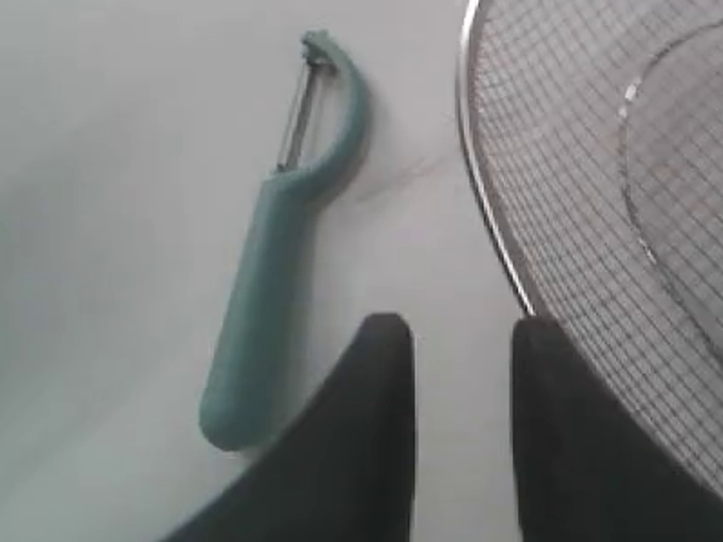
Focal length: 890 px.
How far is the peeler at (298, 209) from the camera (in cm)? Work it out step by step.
Real span ~ 15.6 cm
Opposite edges: (231, 450), (342, 54)
Span in pixels = sqrt((342 - 231)**2 + (450 - 54)**2) = 411 px
Distance from the camera = focal length * real span / span in pixels = 890 * 15.6 / 411 = 33.8 cm
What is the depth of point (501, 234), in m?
0.264
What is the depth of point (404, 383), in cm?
10.8
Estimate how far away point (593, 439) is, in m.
0.085
